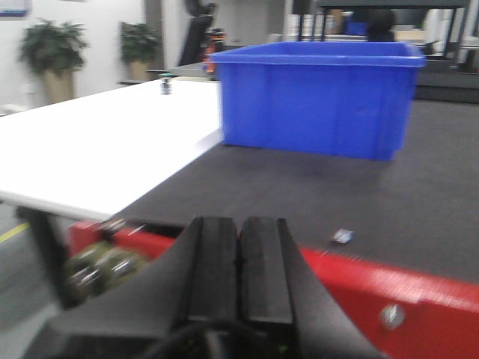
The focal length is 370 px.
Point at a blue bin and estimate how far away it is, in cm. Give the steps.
Position in the image: (334, 99)
Edge pixels: (222, 98), (410, 101)
Size in pixels = √((410 − 222)² + (101 − 98)²) = 188 px
Actual size ≈ 31.6 cm
Depth = focal length × actual size / size in pixels = 370 × 31.6 / 188 = 62.2 cm
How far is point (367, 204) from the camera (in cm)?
48.9
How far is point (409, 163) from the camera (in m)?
0.636
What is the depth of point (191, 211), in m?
0.472
